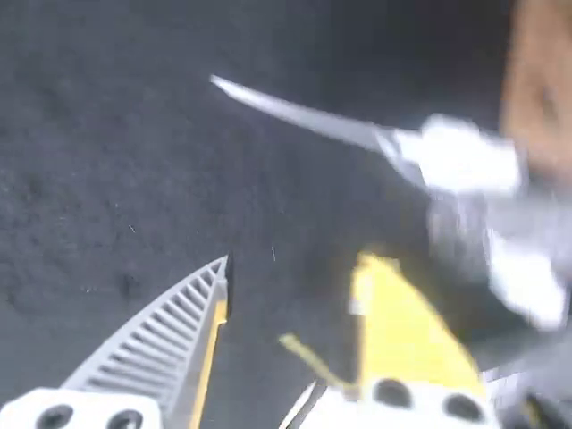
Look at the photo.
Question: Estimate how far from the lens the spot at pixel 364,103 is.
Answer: 0.178m

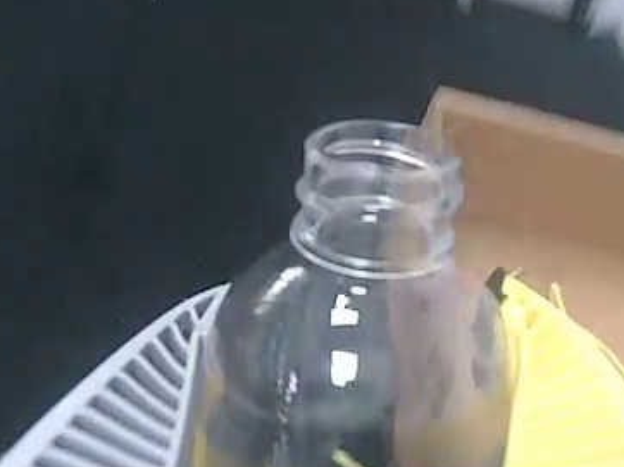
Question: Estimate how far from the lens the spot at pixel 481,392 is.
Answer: 0.104m

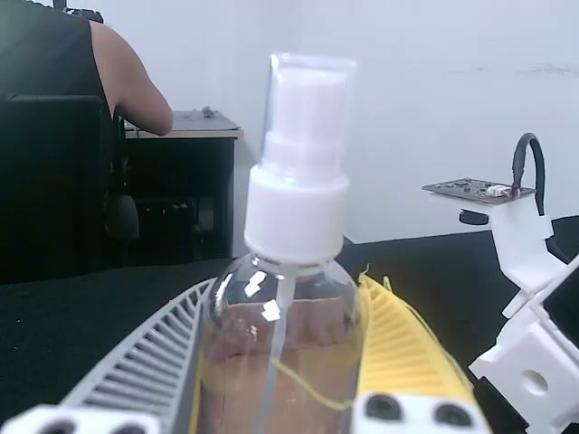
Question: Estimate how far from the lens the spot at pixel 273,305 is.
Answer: 0.100m

